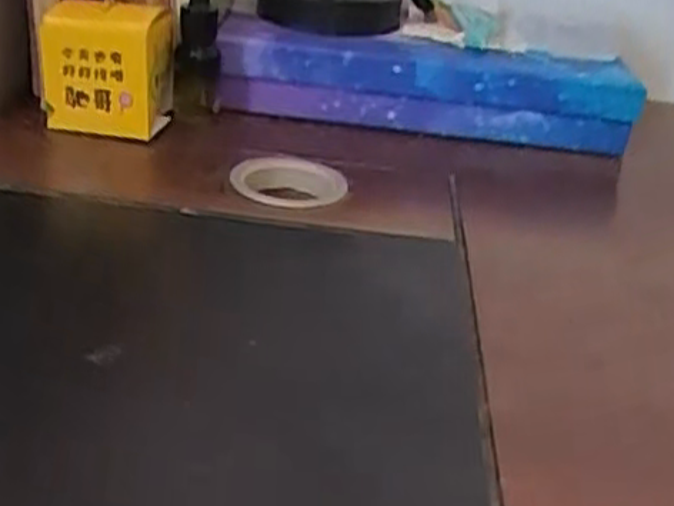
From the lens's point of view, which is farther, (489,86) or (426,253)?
(489,86)

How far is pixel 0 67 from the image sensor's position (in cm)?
45.9

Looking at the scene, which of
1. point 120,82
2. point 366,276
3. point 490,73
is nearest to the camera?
point 366,276

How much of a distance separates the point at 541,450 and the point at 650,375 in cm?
7.3

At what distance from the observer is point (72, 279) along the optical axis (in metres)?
0.407

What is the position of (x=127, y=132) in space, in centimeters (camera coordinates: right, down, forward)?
(-11.1, -6.4, 48.3)

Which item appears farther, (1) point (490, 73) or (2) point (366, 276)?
(1) point (490, 73)

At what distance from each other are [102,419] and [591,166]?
1.043 ft

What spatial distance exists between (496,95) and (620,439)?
282 mm

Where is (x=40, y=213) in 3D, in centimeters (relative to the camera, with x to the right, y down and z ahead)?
(-13.4, -1.8, 41.1)

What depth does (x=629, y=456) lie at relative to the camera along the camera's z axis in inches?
11.39

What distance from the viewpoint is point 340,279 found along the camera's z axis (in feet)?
1.252

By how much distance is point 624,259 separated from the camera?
43.7 cm

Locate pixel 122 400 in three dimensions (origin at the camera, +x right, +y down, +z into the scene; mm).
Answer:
(-94, 65, 393)

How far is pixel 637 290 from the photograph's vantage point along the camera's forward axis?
1.309 feet

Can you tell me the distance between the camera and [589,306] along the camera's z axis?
38.3 centimetres

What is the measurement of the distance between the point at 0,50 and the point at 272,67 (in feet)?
0.472

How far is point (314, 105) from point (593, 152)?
173mm

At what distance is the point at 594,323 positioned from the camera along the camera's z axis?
371mm

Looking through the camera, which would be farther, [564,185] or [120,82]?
[564,185]

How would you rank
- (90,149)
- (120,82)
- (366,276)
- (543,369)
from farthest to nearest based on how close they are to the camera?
(90,149)
(120,82)
(366,276)
(543,369)

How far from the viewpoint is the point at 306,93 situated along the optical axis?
54.3cm

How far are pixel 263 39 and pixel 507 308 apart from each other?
24.5 centimetres
